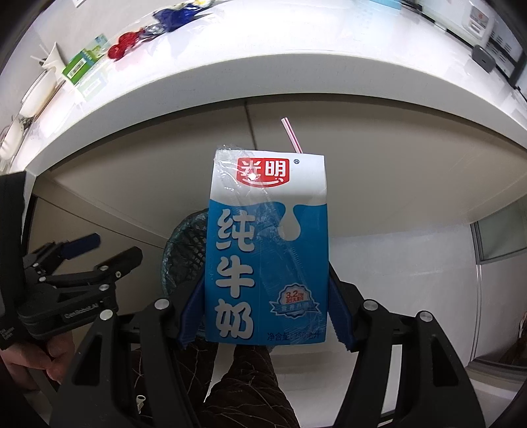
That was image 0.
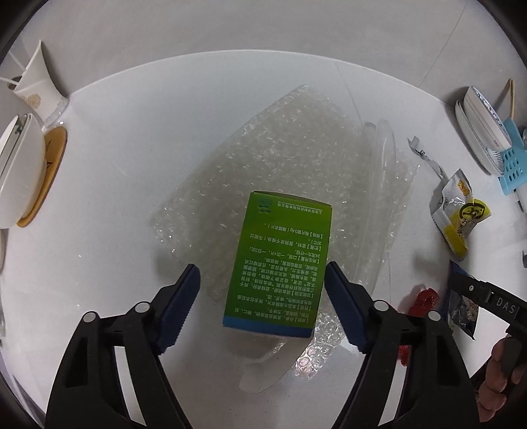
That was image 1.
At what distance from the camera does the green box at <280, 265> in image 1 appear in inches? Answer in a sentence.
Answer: Seen from the camera, the green box at <280, 265> in image 1 lies at a depth of 3.9 inches.
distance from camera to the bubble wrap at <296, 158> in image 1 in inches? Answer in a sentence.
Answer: The estimated depth of the bubble wrap at <296, 158> in image 1 from the camera is 7.0 inches.
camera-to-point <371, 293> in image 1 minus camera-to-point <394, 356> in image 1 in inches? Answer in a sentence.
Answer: Point <371, 293> in image 1 is more remote from the camera than point <394, 356> in image 1 by 4.0 inches.
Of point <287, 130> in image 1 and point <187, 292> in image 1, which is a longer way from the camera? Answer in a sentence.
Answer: Of point <287, 130> in image 1 and point <187, 292> in image 1, the camera is farther from point <287, 130> in image 1.
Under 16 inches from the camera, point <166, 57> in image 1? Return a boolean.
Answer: True
